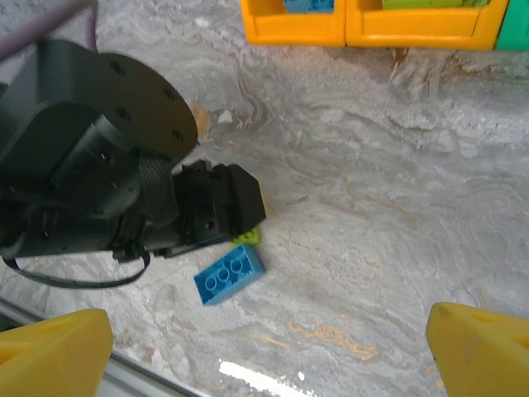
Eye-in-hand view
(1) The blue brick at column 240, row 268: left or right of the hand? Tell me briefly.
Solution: Hmm, left.
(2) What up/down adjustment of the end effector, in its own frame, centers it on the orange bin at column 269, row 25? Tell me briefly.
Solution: 0.093 m up.
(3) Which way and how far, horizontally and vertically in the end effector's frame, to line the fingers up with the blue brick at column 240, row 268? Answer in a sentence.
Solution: Shift 0.025 m left and 0.122 m down.
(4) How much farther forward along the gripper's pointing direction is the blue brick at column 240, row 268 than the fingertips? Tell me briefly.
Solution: Close to 0.185 m.
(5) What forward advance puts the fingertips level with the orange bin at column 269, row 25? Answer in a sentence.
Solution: The orange bin at column 269, row 25 is 0.318 m ahead.
